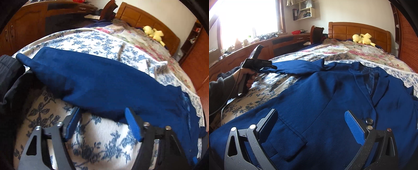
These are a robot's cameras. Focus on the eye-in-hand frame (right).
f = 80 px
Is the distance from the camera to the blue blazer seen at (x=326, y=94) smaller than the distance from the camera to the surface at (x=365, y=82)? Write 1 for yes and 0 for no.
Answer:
1
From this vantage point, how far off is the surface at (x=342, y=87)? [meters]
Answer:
Looks like 0.237 m.
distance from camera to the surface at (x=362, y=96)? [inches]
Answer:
Its depth is about 7.7 in.
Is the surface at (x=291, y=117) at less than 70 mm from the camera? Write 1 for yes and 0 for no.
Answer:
0
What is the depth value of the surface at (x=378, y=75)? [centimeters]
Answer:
I'd say 28.4 cm.
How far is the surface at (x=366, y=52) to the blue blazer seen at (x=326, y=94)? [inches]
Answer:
Looks like 39.8 in.
